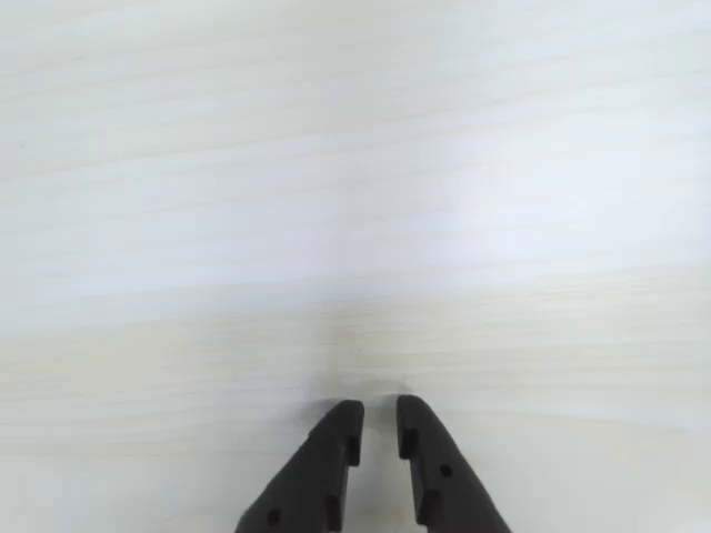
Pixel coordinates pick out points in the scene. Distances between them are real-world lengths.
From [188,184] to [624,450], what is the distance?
6.38 inches

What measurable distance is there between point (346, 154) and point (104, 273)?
0.303ft

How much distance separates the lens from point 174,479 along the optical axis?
0.132m

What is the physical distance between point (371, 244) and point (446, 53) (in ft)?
0.208

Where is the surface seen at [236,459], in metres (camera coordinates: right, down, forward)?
(-0.030, 0.056, 0.130)

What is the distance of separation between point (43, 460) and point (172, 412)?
0.053m

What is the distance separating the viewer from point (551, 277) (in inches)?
4.70

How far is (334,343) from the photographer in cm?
12.6

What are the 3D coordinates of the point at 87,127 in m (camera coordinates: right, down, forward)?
(-0.083, -0.058, 0.135)

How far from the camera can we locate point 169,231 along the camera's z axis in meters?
0.132

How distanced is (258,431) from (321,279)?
0.181ft

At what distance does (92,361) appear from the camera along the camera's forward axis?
5.34 inches

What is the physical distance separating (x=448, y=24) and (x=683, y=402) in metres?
0.138

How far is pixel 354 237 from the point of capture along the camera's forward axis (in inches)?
4.91

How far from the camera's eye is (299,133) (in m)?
0.127

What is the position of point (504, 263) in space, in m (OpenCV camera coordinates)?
(0.056, -0.009, 0.120)

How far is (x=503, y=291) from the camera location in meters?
0.120

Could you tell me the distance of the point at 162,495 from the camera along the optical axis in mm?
133
